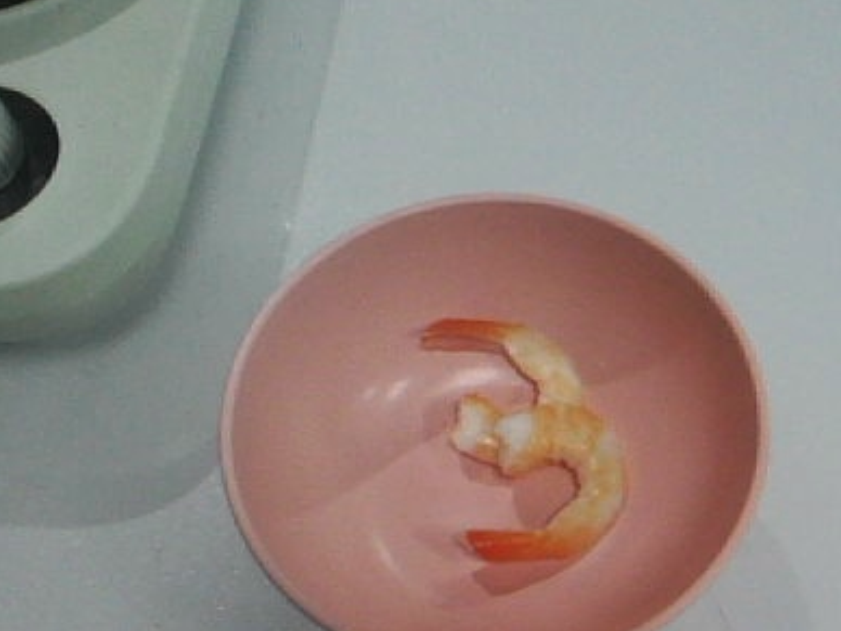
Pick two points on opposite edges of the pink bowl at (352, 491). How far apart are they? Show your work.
True span ≈ 13.5 cm
Edges: (222, 436), (766, 436)
Span in the image = 766 − 222 = 544 px
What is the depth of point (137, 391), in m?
0.334
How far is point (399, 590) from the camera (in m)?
0.297
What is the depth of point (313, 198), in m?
0.370
